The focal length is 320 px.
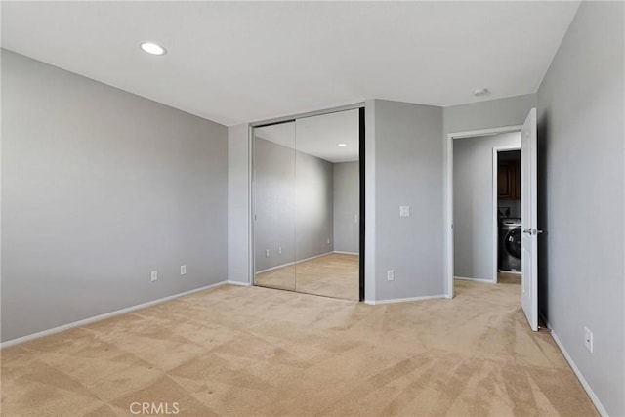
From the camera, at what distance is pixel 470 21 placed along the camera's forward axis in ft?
6.94

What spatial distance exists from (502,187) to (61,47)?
6.39 metres

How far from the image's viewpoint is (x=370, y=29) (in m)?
2.21

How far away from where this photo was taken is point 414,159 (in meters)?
3.74

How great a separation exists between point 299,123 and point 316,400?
3321mm

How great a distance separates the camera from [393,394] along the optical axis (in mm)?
1818

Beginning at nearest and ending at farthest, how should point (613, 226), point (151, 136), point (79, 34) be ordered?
1. point (613, 226)
2. point (79, 34)
3. point (151, 136)

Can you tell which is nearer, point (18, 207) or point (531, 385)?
point (531, 385)

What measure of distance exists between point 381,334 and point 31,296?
114 inches

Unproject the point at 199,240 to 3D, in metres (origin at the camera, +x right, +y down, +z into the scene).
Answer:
(-1.50, 0.43, 4.20)

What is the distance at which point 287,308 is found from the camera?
344 cm

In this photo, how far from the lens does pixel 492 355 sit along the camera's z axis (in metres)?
2.28

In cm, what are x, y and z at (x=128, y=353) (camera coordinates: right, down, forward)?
(-137, 107, 236)

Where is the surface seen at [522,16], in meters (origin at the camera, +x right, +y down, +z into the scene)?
(1.36, -1.24, 2.05)

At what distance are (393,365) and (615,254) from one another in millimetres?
1388

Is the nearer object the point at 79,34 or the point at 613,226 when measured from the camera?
the point at 613,226

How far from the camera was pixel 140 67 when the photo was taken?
279 centimetres

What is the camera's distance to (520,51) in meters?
2.50

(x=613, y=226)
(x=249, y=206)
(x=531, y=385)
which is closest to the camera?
(x=613, y=226)

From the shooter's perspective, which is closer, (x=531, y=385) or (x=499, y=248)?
(x=531, y=385)

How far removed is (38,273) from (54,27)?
1.91 meters

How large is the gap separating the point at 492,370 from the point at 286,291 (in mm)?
2595

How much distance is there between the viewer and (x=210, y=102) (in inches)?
144
